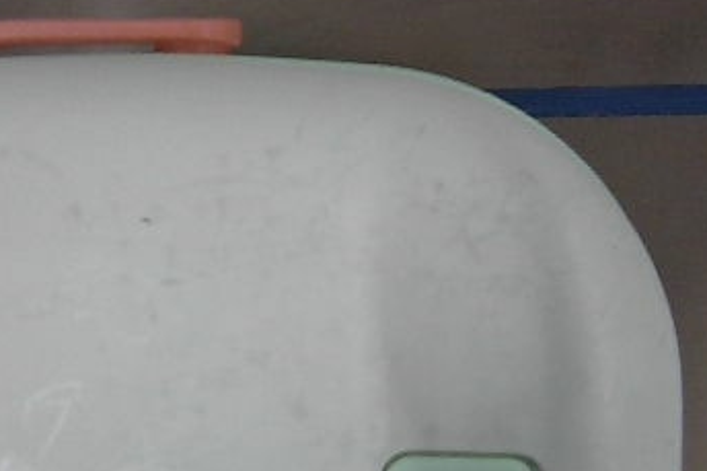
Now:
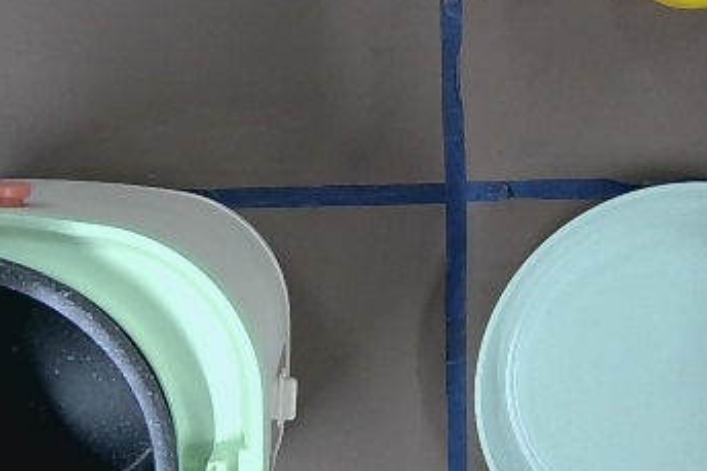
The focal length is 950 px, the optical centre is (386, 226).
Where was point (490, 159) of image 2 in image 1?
out of view
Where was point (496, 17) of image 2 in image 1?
out of view
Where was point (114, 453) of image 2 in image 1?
hidden
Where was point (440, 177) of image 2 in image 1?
out of view
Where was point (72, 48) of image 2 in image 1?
out of view
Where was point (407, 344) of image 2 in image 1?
out of view
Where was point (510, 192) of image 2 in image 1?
out of view
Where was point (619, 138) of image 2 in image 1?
out of view
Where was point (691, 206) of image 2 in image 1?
out of view
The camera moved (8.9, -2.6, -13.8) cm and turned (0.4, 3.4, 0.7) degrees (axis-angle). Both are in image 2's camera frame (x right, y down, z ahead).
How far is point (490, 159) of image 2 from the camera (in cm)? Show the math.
Same point in image 1: out of view, so can't triangulate
Estimated depth ≈ 46.1 cm
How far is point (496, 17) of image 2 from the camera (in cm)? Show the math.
Same point in image 1: out of view, so can't triangulate
Estimated depth ≈ 45.0 cm
